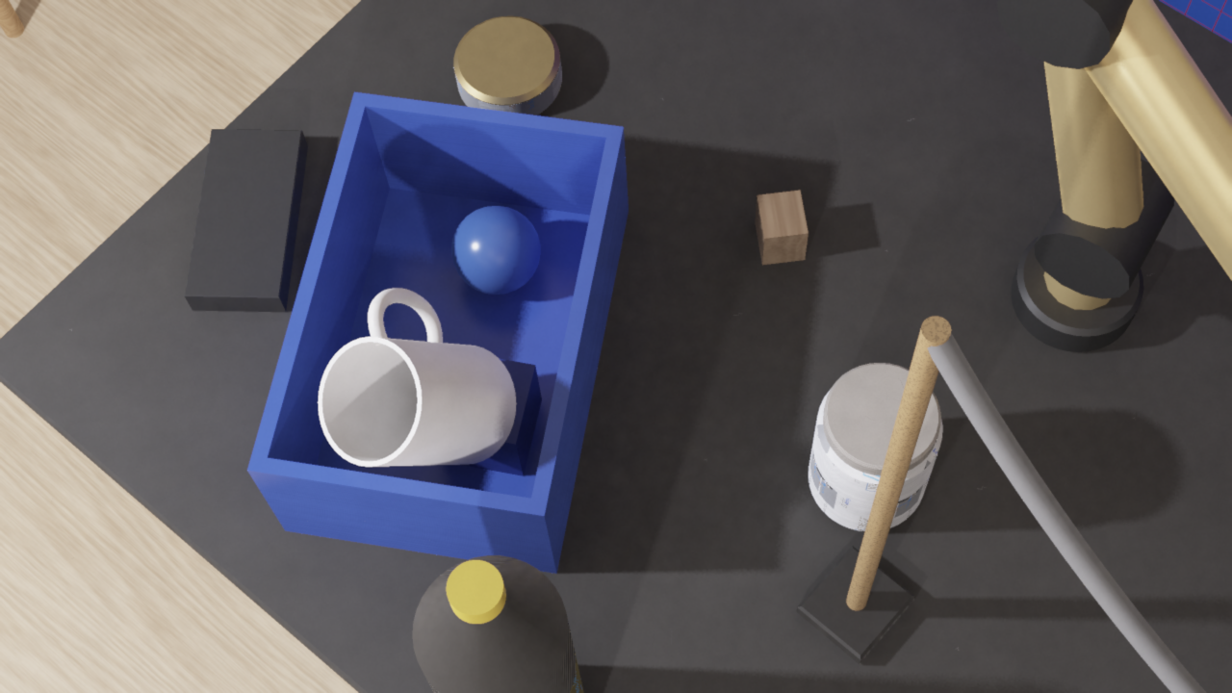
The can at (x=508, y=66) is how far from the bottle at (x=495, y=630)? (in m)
Around 0.59 metres.
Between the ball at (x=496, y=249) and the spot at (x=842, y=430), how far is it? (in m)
Around 0.30 metres.
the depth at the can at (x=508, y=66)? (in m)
Around 1.39 metres.
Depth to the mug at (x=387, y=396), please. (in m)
Around 1.19 metres.
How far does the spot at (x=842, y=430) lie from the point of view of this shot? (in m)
Around 1.15 metres.
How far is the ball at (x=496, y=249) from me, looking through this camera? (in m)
Around 1.28 metres.
